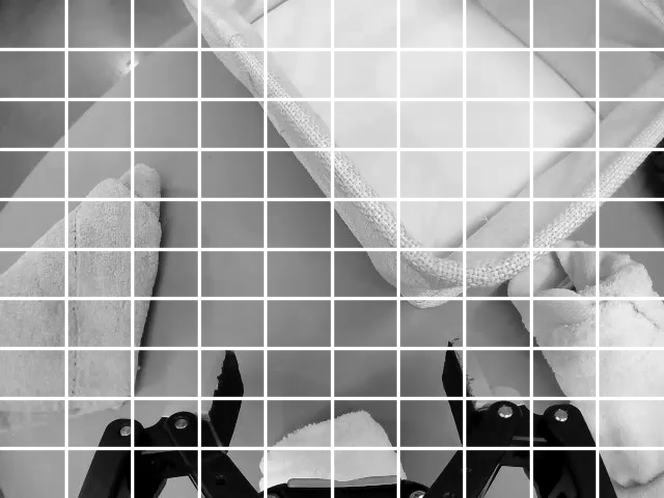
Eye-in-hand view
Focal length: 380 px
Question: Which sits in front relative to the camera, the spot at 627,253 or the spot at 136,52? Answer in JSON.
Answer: {"value": "spot at 627,253"}

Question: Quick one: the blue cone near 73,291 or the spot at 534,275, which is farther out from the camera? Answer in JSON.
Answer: {"value": "spot at 534,275"}

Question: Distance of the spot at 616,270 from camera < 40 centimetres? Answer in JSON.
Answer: {"value": true}

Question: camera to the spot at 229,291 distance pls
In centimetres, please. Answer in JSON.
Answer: {"value_cm": 25.8}

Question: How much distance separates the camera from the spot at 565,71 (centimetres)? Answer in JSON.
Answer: {"value_cm": 22.2}

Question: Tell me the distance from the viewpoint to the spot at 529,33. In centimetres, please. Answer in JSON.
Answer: {"value_cm": 22.6}

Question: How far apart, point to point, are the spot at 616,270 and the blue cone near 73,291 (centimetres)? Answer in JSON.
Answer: {"value_cm": 32.0}

